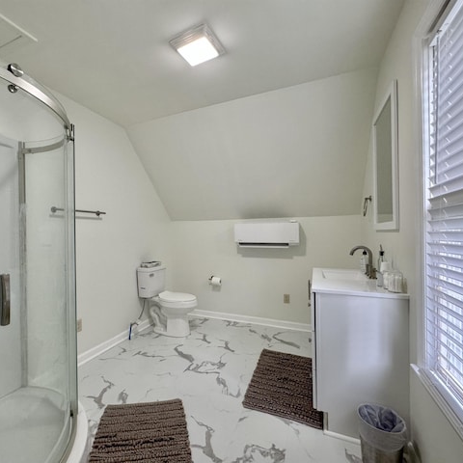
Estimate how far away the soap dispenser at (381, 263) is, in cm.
153.6
